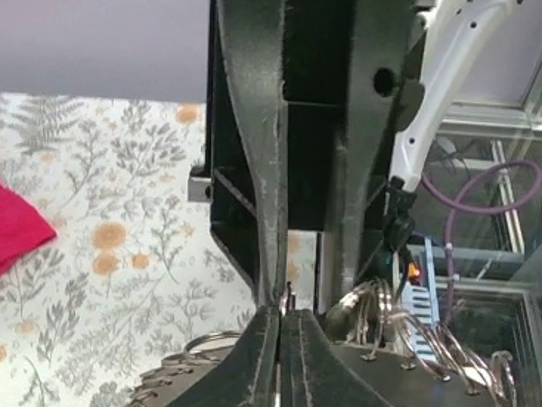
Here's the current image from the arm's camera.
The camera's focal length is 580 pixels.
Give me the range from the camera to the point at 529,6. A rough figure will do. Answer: It's roughly 72 centimetres from the lens.
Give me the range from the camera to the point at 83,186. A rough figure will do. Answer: It's roughly 73 centimetres from the lens.
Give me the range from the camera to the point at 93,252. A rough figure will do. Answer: It's roughly 66 centimetres from the lens.
